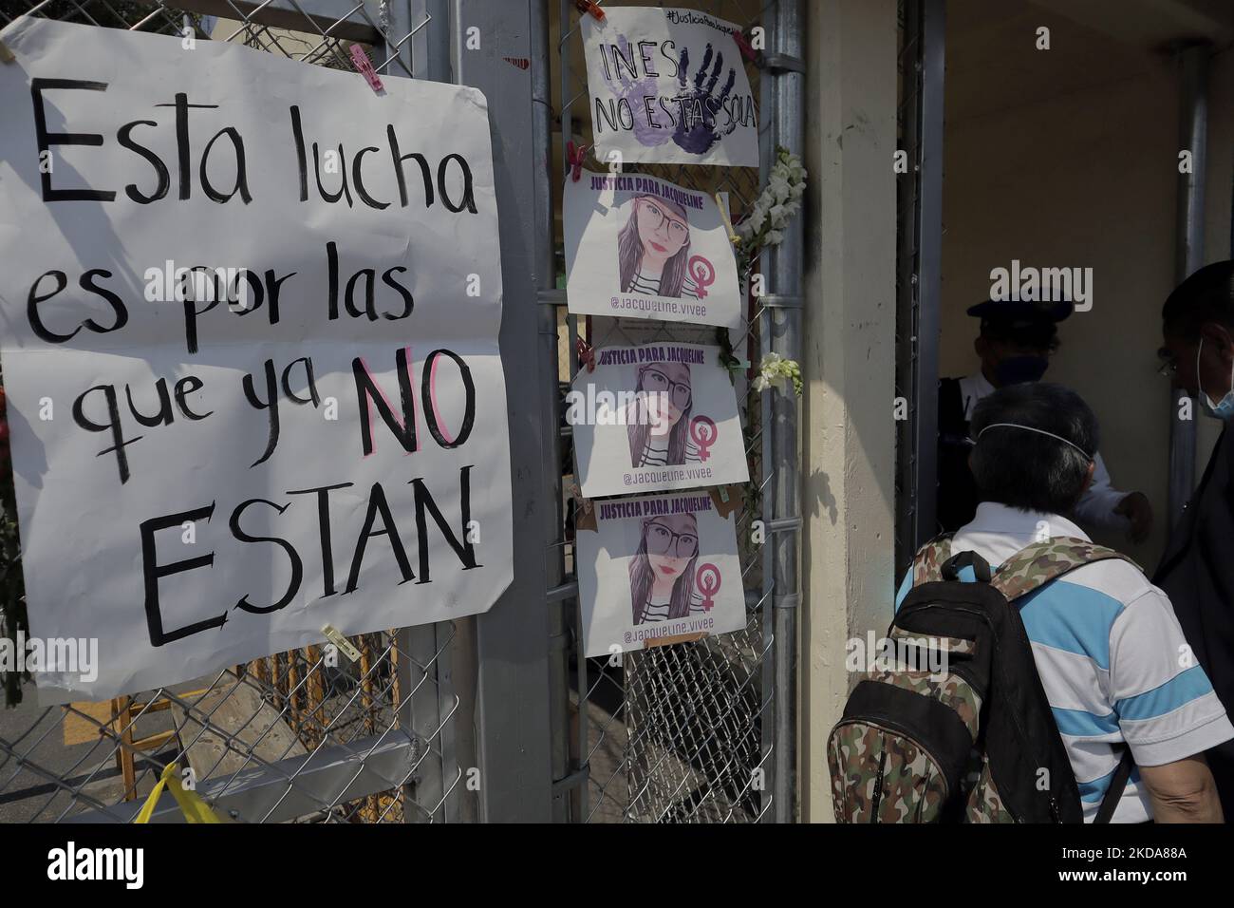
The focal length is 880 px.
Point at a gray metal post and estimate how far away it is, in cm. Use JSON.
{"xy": [1187, 247], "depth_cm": 212.1}
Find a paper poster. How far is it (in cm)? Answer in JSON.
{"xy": [654, 422], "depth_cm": 134.7}
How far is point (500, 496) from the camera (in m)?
1.208
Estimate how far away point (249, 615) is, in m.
1.053
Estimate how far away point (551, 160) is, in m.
1.273
